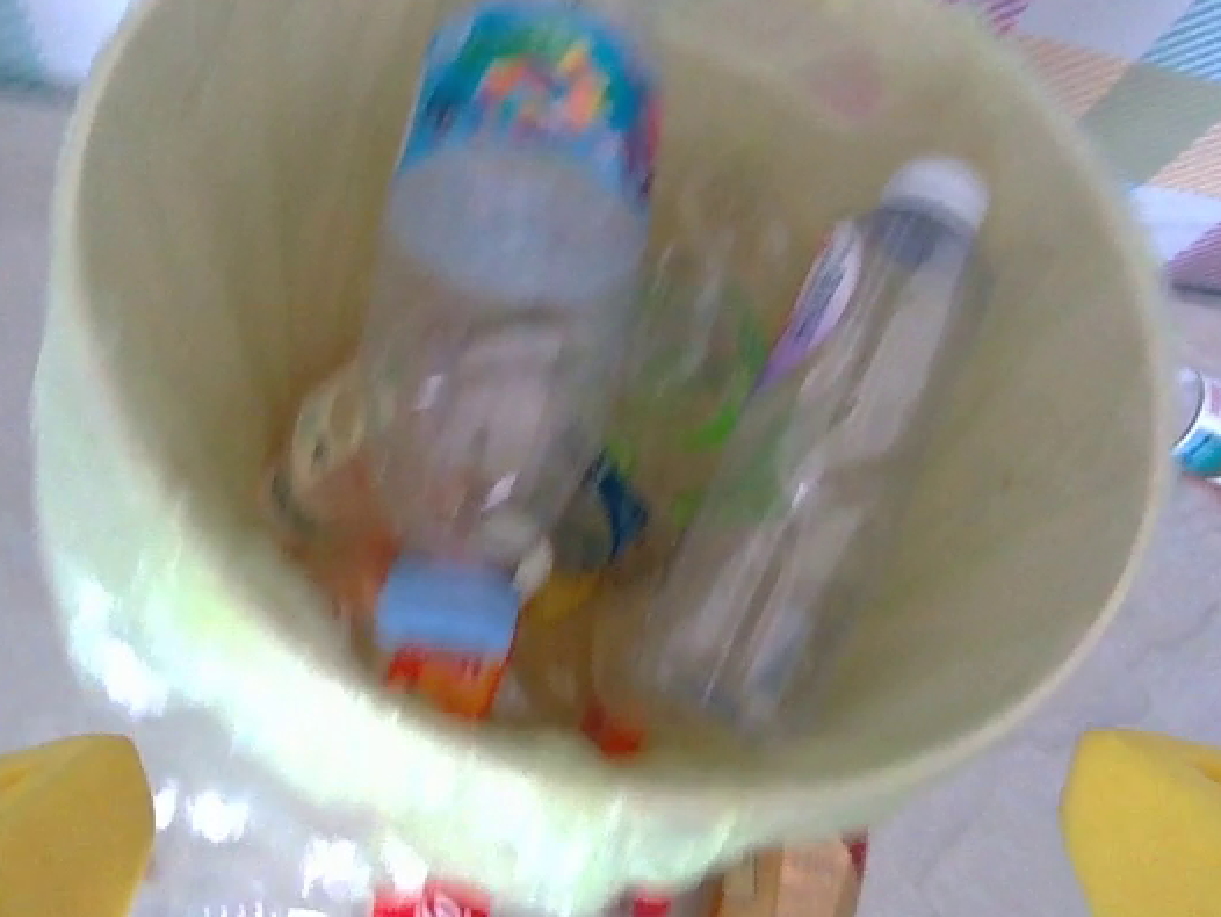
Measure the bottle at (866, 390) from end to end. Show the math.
Actual span ≈ 18.3 cm
Edges: (675, 722), (984, 188)
Span in the image = sqrt((984 - 675)^2 + (722 - 188)^2) = 617 px
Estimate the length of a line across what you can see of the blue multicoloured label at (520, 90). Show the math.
Actual span ≈ 6.4 cm
Edges: (424, 72), (657, 116)
Span in the image = sqrt((657 - 424)^2 + (116 - 72)^2) = 237 px
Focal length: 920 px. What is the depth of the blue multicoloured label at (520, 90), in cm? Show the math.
Distance from the camera = focal length * actual span / span in the image = 920 * 6.4 / 237 = 24.8 cm
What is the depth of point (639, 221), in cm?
24.3
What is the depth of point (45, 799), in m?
0.08
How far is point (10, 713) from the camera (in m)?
0.39
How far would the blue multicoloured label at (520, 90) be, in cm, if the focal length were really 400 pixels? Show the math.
Distance from the camera = focal length * actual span / span in the image = 400 * 6.4 / 237 = 10.8 cm
